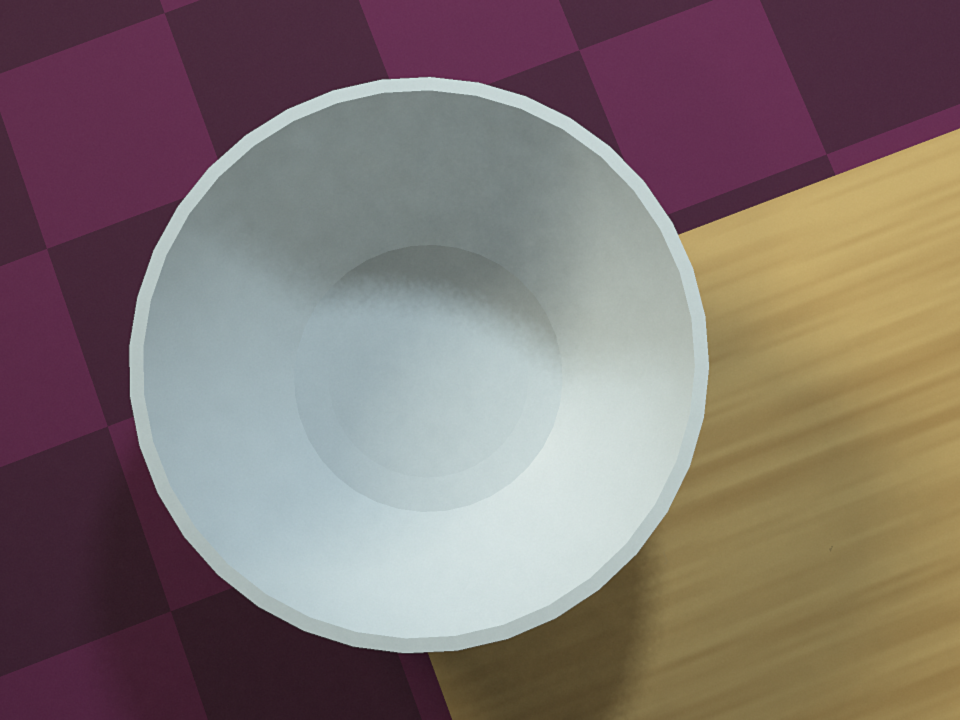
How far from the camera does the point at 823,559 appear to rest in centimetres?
29.5

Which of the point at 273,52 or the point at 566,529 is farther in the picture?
the point at 273,52

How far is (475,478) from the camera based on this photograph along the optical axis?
29.5 cm

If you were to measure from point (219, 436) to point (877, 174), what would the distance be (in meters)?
0.17

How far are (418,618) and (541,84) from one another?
0.455 ft

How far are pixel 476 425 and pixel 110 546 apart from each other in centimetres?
9.5

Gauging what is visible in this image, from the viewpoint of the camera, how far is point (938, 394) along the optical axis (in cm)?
30.0

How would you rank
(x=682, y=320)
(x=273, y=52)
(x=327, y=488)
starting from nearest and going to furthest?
(x=682, y=320), (x=327, y=488), (x=273, y=52)

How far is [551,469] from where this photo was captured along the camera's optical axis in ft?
0.95

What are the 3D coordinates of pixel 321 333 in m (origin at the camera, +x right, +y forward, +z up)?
(-0.039, 0.300, 0.007)

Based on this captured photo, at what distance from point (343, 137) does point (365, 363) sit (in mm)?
56

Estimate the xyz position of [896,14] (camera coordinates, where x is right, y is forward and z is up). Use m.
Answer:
(0.107, 0.313, 0.089)

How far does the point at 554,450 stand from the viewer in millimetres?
293

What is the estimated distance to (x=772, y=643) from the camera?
29.3cm

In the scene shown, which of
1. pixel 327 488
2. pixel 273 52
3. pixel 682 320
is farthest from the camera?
pixel 273 52

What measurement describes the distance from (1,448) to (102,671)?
61 millimetres

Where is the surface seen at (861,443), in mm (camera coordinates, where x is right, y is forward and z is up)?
(94, 299, -20)

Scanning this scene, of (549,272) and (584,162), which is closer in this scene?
(584,162)

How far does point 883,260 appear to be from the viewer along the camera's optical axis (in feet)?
1.00

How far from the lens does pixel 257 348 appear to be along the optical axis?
0.29 metres

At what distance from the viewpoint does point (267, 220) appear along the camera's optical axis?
28.4 cm

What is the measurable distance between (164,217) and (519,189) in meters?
0.09
